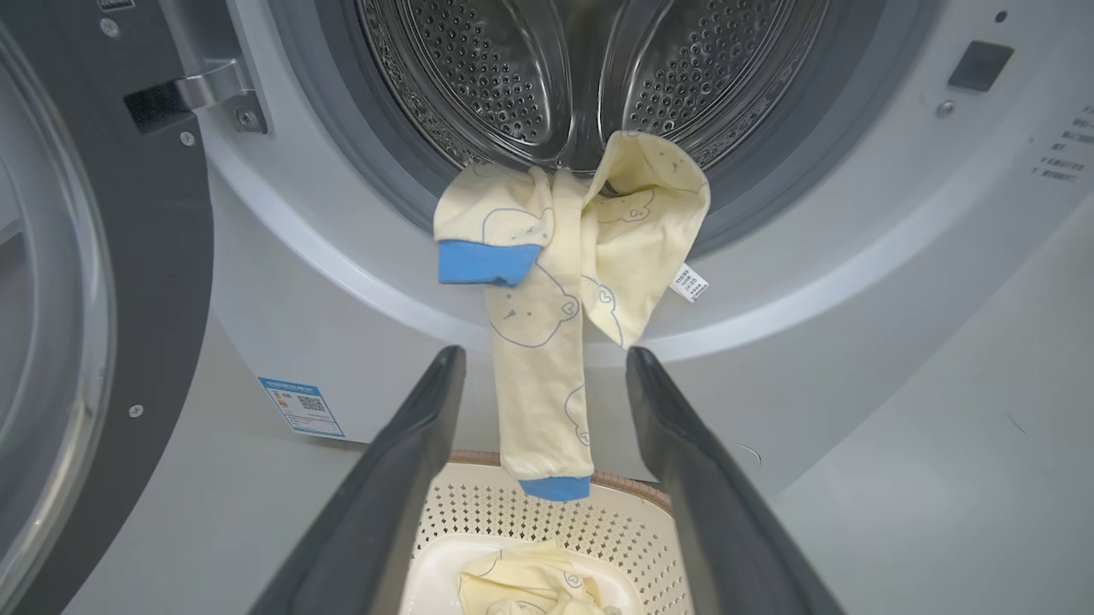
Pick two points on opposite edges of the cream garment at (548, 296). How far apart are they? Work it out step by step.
Actual size ≈ 14.6 cm
Edges: (441, 251), (640, 335)
Size in pixels = √((640 − 441)² + (335 − 251)²) = 216 px
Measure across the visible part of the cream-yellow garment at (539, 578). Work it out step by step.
Actual size ≈ 12.9 cm
Edges: (460, 578), (591, 578)
Size in pixels = 591 − 460 = 131 px
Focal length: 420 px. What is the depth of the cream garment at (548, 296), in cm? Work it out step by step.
Depth = focal length × actual size / size in pixels = 420 × 14.6 / 216 = 28.4 cm
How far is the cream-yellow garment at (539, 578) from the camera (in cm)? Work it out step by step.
Depth = focal length × actual size / size in pixels = 420 × 12.9 / 131 = 41.4 cm
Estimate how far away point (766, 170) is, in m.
0.246
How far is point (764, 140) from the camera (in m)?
0.251
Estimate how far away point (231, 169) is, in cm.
26.7
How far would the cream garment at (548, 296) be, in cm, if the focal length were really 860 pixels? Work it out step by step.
Depth = focal length × actual size / size in pixels = 860 × 14.6 / 216 = 58.1 cm
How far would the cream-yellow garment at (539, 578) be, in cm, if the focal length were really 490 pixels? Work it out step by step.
Depth = focal length × actual size / size in pixels = 490 × 12.9 / 131 = 48.3 cm
